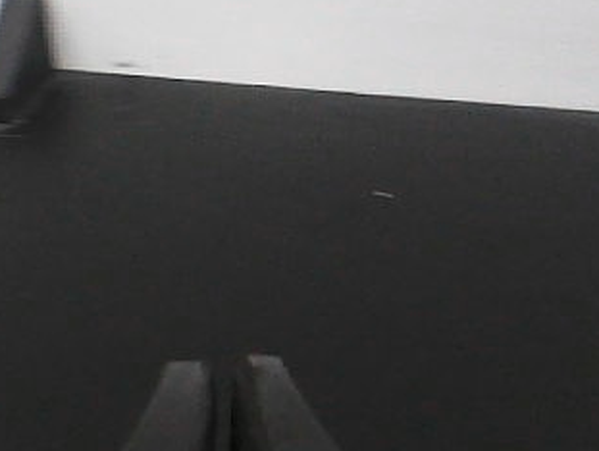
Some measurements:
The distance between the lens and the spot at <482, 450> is 47 centimeters.
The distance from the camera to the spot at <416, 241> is 60 centimeters.
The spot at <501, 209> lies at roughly 63 centimeters from the camera.
